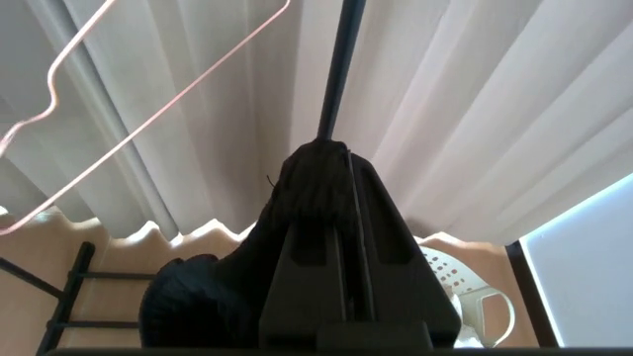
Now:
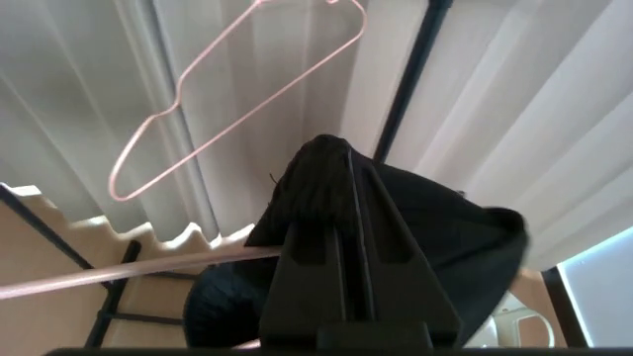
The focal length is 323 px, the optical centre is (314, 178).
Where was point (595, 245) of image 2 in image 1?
[554, 220]
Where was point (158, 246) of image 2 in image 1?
[114, 247]
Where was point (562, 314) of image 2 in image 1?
[524, 288]
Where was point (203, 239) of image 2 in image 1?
[162, 238]
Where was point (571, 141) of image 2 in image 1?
[528, 121]
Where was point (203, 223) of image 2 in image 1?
[158, 221]
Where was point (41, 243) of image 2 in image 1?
out of view
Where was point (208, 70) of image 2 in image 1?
[136, 56]
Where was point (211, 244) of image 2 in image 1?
[171, 243]
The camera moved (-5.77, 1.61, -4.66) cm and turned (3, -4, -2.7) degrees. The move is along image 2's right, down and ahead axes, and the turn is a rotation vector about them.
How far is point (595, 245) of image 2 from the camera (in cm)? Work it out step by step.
Same point in image 1: (554, 220)
Lens distortion: small
With the camera's turn undone = (554, 220) rotated by (-3, 4, 2.7) degrees = (591, 253)
Parallax in y = 253 − 245 = 8 px, too small to triangulate
Depth ≈ 117.1 cm
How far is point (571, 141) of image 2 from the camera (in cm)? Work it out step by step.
Same point in image 1: (528, 121)
Lens distortion: small
With the camera's turn undone = (528, 121) rotated by (-3, 4, 2.7) degrees = (563, 147)
Parallax in x = 563 − 571 = -8 px, too small to triangulate
Depth ≈ 77.8 cm
